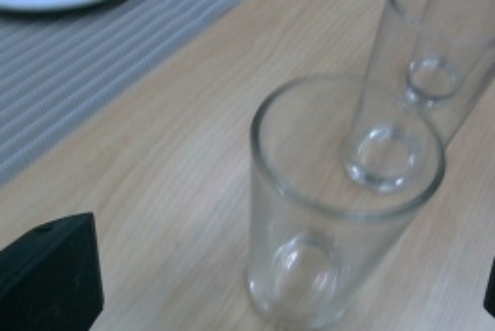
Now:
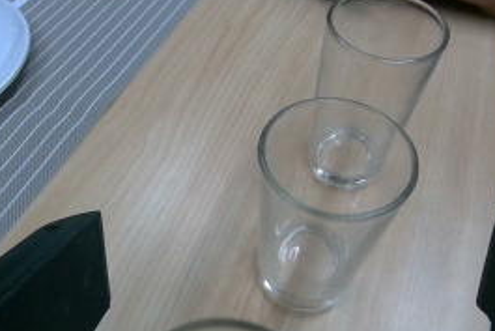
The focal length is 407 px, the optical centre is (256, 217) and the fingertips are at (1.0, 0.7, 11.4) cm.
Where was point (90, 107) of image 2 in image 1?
[205, 13]
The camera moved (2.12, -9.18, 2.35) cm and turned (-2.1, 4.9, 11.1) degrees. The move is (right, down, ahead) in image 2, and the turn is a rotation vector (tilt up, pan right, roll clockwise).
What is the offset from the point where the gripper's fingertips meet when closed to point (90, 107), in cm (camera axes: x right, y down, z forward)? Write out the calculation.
Same point in image 1: (205, 13)
Lens distortion: small
Without the rotation = (205, 13) rotated by (2.1, -4.9, -11.1) degrees = (126, 8)
Parallax in y = 8 - 107 = -99 px
Pixels from centre = 8 - 217 = -209 px
Depth = (focal length * move down - pixels from centre * move ahead) / parallax = (407 * (-9.18) - (-209) * 2.35) / (-99) = (-3736.26 - (-491.15)) / (-99) = -3245.11 / (-99) = 32.8 cm
Right of the camera = (x - centre x) * depth / focal length = (90 - 256) * 32.8 / 407 = -13.4 cm
Down from the camera = (y - centre y) * depth / focal length = (107 - 217) * 32.8 / 407 = -8.9 cm
Offset = (right, down, depth) - fingertips = (-13.4, -8.9, 32.8) - (1.0, 0.7, 11.4) = (-14.4, -9.6, 21.4) cm
Between the fingers? no
